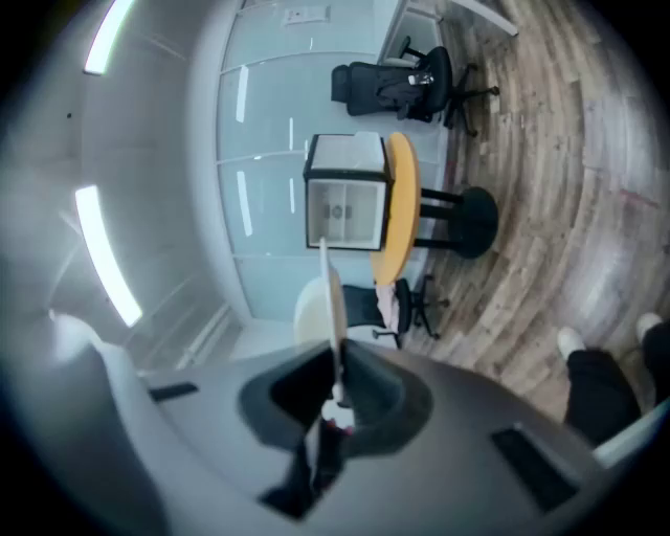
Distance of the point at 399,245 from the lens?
The distance from the camera to the point at 399,245 is 26.9 inches.
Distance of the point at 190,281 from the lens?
The distance from the camera to the point at 190,281 is 68.0 inches.
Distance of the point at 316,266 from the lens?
The distance from the camera to the point at 316,266 is 68.3 inches.
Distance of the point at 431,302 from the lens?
The distance from the camera to the point at 431,302 is 56.2 inches.
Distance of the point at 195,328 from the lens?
The distance from the camera to the point at 195,328 is 70.6 inches.
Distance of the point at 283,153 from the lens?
The distance from the camera to the point at 283,153 is 47.9 inches.
